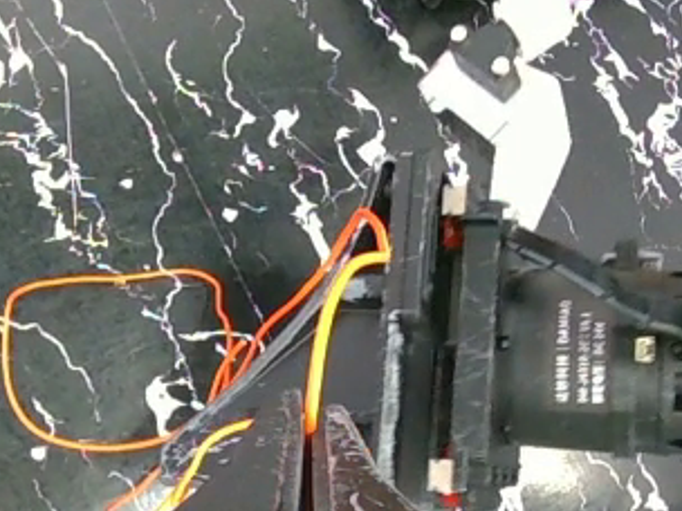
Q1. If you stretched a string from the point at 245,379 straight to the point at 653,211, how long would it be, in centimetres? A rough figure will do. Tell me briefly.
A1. The actual distance between the point at 245,379 and the point at 653,211 is close to 30cm.

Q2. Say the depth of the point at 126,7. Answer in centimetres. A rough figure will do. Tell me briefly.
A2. The z-distance from the camera to the point at 126,7 is 42cm.

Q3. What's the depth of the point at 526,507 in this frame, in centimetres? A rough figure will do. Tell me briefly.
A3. The distance between the lens and the point at 526,507 is 42cm.

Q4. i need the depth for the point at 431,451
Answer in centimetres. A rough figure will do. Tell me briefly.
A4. The range from the camera to the point at 431,451 is 25cm.

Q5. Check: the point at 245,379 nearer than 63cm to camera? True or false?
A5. True

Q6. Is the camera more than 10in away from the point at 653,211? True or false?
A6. True

